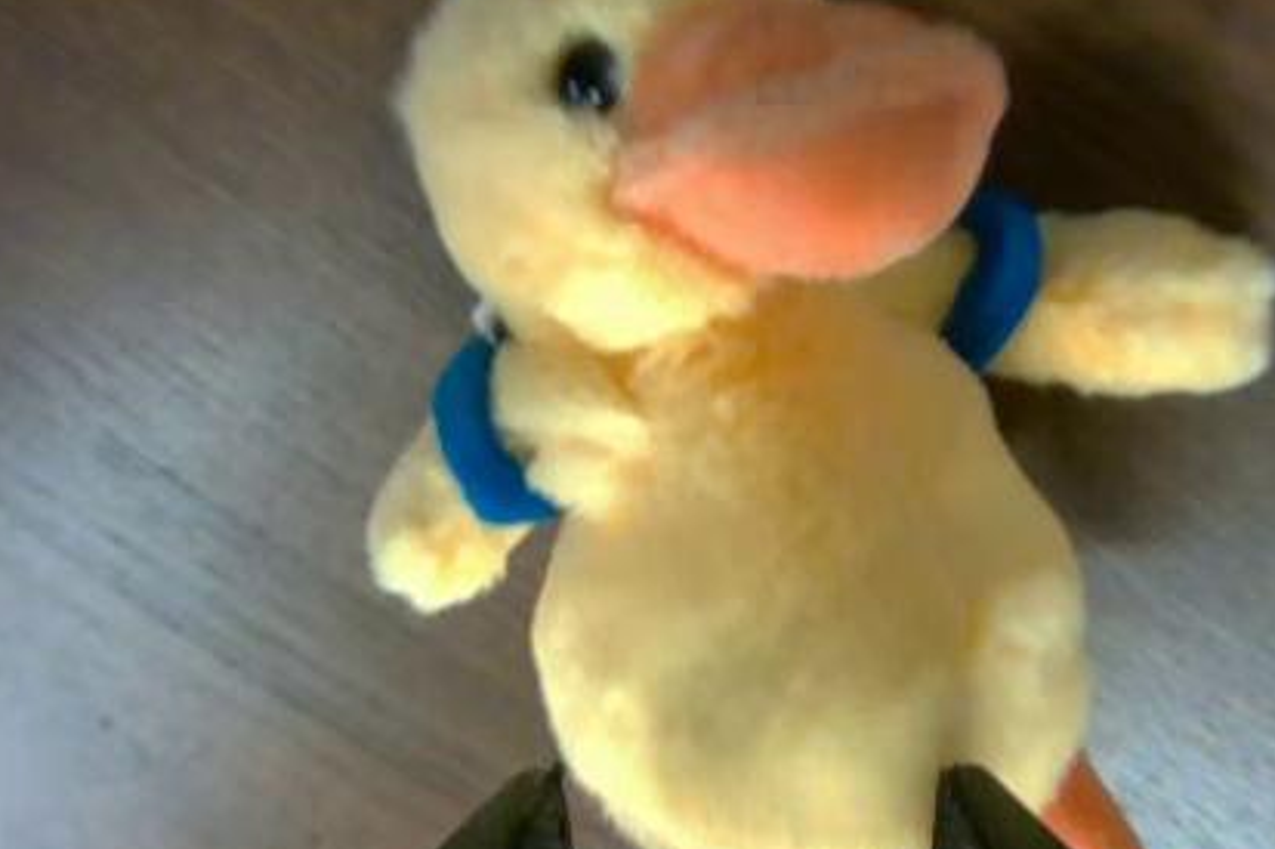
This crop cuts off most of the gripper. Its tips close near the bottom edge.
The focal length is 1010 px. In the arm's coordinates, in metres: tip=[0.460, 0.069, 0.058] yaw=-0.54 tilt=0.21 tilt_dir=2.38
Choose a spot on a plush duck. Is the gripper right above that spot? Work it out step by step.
Plush duck: at (699, 128)
Where the gripper would land: (755, 805)
Gap right in the picture ≈ -0.007 m
Gap up in the picture ≈ 0.061 m
Picture right, in the arm's axes = (cos(yaw), sin(yaw)) = (cos(-0.54), sin(-0.54)) = (0.858, -0.514)
Picture up, in the arm's axes = (-sin(yaw), cos(yaw)) = (0.514, 0.858)
Move = gap right × picture right + gap up × picture up = -0.007 × (0.858, -0.514) + 0.061 × (0.514, 0.858) = (0.025, 0.056) m
Target = tip + move = (0.460, 0.069) + (0.025, 0.056) = (0.485, 0.125) m
Length of the move = √(0.025² + 0.056²) = 0.061 m
Lined up (within 0.02 m)? 0.061 ≥ 0.02, so no
